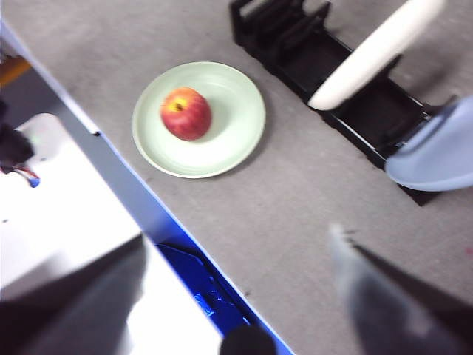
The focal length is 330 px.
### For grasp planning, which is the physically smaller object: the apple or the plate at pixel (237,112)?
the apple

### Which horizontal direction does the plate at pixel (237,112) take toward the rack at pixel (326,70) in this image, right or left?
right

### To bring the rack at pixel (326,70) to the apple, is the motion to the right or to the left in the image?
left

